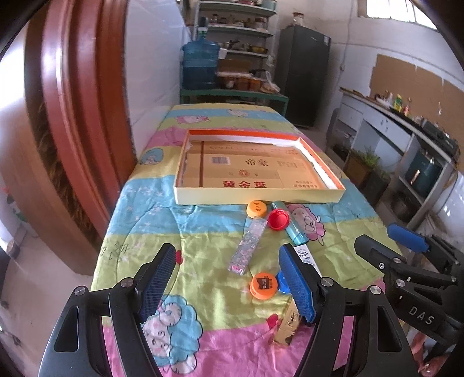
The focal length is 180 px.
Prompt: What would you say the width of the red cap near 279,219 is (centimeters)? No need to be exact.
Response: Maybe 3 cm.

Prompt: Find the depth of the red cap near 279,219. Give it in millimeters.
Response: Estimated at 247 mm.

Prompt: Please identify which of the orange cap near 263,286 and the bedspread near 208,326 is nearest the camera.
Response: The bedspread sits closer.

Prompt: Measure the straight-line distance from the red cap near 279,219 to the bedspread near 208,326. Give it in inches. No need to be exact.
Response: My estimate is 7 in.

